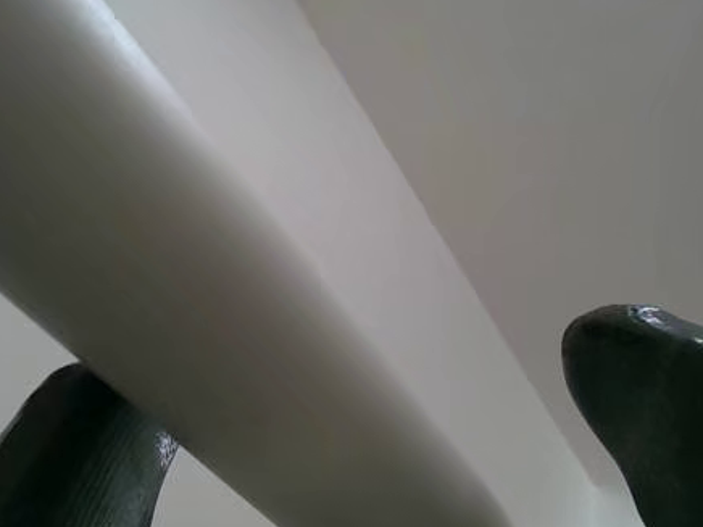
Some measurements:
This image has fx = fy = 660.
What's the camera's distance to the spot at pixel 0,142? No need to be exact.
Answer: 6 centimeters
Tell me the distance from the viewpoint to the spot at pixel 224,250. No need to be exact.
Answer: 7 centimeters
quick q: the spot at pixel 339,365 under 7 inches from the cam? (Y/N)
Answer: Y
